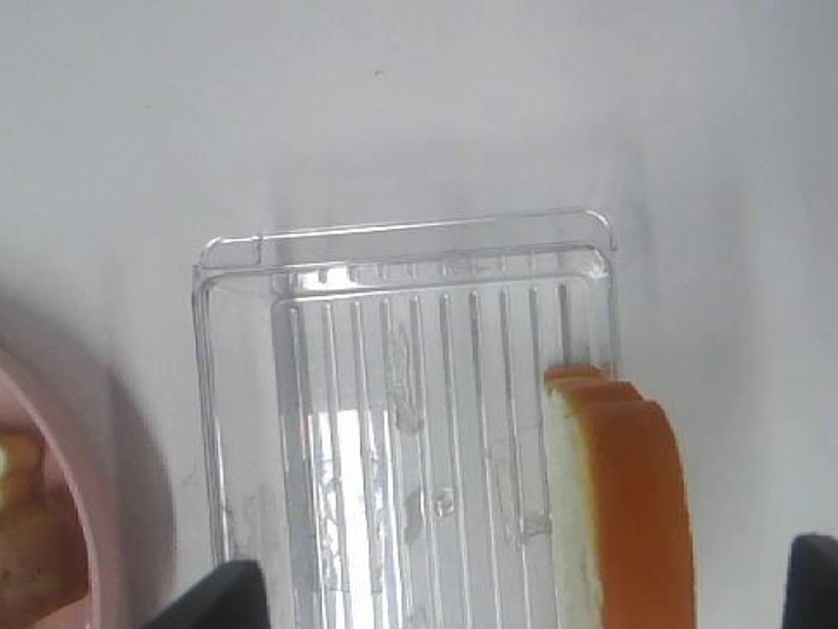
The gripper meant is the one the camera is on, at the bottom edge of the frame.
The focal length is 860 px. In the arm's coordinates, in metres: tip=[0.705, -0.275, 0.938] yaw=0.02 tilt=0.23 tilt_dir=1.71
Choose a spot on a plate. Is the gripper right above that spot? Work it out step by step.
Plate: at (0, 397)
Where the gripper would land: (513, 393)
Gap right in the picture ≈ -0.187 m
Gap up in the picture ≈ -0.002 m
Picture right, in the arm's axes = (cos(yaw), sin(yaw)) = (cos(0.02), sin(0.02)) = (1.000, 0.020)
Picture up, in the arm's axes = (-sin(yaw), cos(yaw)) = (-0.020, 1.000)
Move = gap right × picture right + gap up × picture up = -0.187 × (1.000, 0.020) + (-0.002) × (-0.020, 1.000) = (-0.187, -0.006) m
New position = tip + move = (0.705, -0.275) + (-0.187, -0.006) = (0.518, -0.281) m
Distance to move = √((-0.187)² + (-0.006)²) = 0.187 m
Lined up (within 0.02 m)? 0.187 ≥ 0.02, so no
